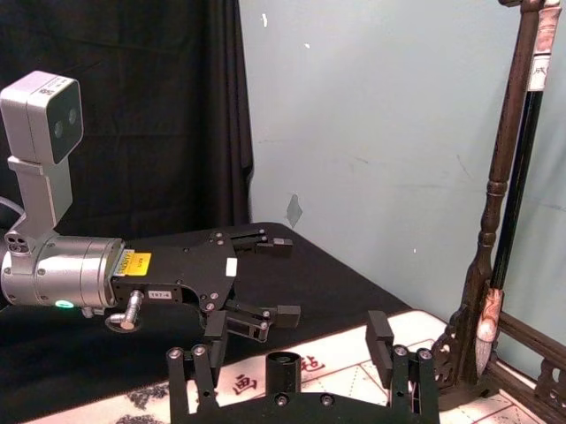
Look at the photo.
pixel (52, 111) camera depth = 19 cm
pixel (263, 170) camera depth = 92 cm
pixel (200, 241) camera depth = 73 cm
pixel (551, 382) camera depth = 24 cm
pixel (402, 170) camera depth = 49 cm
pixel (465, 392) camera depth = 31 cm
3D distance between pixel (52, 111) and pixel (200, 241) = 55 cm
